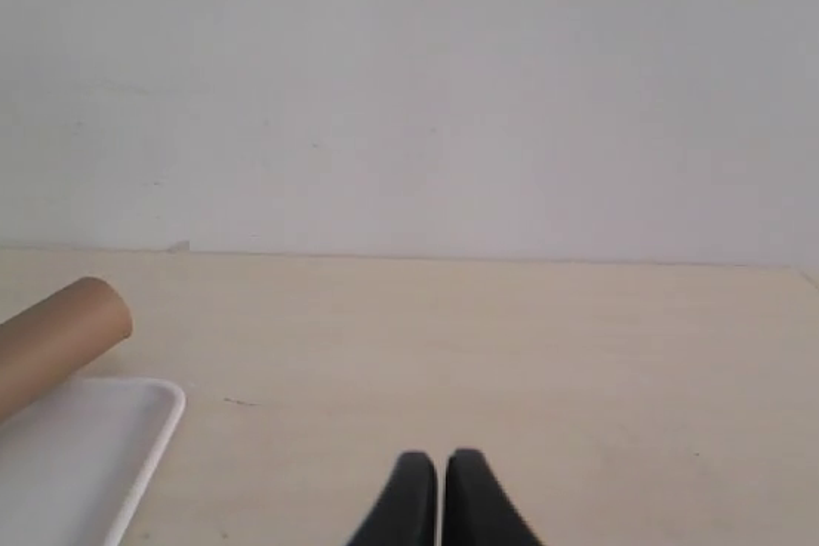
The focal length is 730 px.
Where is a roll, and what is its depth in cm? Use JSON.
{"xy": [62, 332], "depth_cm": 46.7}
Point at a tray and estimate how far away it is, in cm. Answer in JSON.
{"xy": [62, 472], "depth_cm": 41.8}
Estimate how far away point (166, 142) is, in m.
0.66
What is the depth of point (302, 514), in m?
0.40
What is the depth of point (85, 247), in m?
0.71
